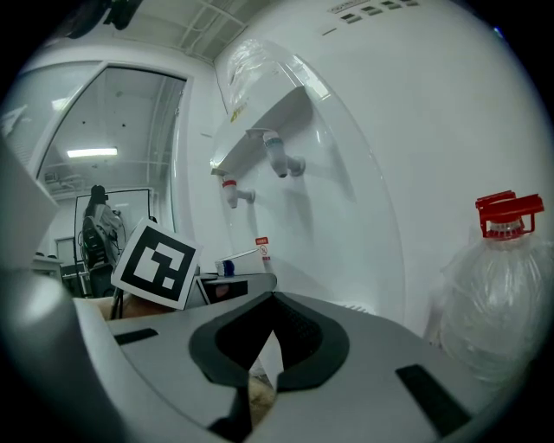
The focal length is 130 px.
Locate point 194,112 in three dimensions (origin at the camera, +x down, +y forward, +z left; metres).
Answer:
(-0.860, 0.725, 0.634)

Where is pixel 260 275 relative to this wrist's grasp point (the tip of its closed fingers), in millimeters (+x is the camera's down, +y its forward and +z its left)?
(14, 54, 14)

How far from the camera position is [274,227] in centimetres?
21.0

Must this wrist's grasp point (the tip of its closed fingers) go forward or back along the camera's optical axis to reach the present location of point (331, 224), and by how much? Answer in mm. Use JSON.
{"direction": "forward", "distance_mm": 44}

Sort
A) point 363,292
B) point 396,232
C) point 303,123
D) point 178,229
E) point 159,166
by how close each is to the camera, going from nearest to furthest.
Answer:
point 396,232, point 363,292, point 303,123, point 178,229, point 159,166

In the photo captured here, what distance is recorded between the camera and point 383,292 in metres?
0.110

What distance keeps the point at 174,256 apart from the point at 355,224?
179 millimetres

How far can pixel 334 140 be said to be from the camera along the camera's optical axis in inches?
5.19

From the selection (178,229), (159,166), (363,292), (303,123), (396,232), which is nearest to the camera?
(396,232)

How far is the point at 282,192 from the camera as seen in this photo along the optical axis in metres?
0.193

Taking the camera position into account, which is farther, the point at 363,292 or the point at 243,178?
the point at 243,178

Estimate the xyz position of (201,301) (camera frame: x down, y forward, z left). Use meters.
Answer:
(0.072, 0.100, 0.069)

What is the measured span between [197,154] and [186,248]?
2.847ft

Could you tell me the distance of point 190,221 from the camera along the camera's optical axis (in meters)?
0.605

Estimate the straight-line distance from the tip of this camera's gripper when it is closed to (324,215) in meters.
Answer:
0.104

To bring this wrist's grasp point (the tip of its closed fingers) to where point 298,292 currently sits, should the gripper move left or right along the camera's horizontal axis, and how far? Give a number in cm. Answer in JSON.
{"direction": "right", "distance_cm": 4.1}

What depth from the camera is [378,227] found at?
0.114 m

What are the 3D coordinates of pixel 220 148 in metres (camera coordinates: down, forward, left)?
(-0.159, 0.242, 0.119)

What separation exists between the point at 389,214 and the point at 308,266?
4.68 inches

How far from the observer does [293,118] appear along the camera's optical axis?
6.24 inches

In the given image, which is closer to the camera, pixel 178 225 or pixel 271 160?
pixel 271 160

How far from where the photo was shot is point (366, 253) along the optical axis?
12.5 centimetres

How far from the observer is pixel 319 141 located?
0.145 metres

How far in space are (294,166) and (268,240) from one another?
12.4cm

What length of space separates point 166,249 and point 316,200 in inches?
6.56

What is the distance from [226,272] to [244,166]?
0.191m

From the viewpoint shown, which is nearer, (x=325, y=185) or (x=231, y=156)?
(x=325, y=185)
